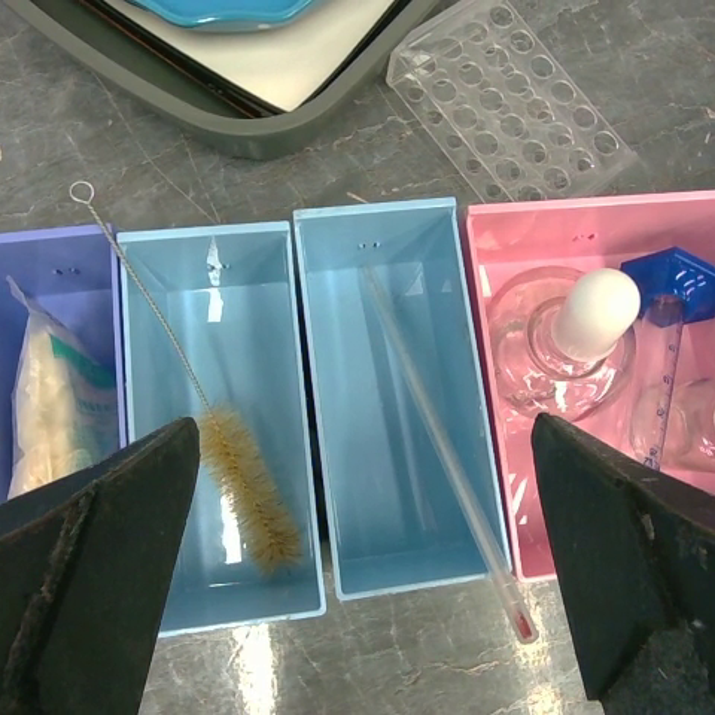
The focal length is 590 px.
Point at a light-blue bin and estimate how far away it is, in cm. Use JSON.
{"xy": [401, 536], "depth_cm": 30.9}
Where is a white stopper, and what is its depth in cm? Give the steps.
Location: (599, 309)
Edges: (568, 295), (622, 333)
Apparent span = sqrt((622 - 568)**2 + (333 - 295)**2) = 66 px
Real span ~ 2.5 cm
Distance from the camera = focal length * real span / apparent span = 590 * 2.5 / 66 = 22.3 cm
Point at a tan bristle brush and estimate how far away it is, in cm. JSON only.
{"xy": [233, 458], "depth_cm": 27.3}
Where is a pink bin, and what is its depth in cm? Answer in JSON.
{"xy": [587, 234], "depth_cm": 30.7}
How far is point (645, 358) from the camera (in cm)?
32.1
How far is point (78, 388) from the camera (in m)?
0.255
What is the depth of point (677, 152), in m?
0.365
